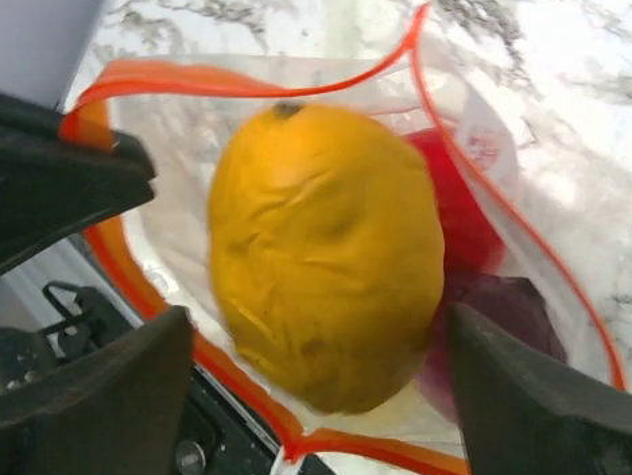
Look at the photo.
camera distance the spot at pixel column 375, row 43 minus the yellow-orange fruit seen at column 322, row 258: 23 cm.
depth order the spot at pixel column 348, row 262 vs the spot at pixel column 65, row 96 - farther: The spot at pixel column 65, row 96.
the spot at pixel column 547, row 414 range from camera: 7 cm.
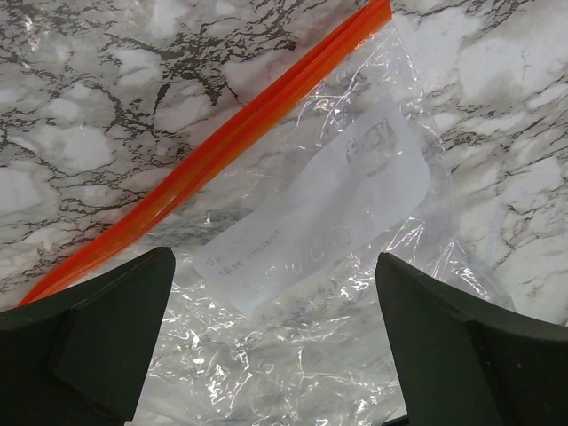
camera distance the spot at pixel column 204, row 260 minus the spot at pixel column 33, row 369: 14 cm.
depth order the spot at pixel column 190, row 382 vs the spot at pixel column 549, row 125 - farther: The spot at pixel column 190, row 382.
the zip-top bag seen at column 337, row 294 range from camera: 24 cm.
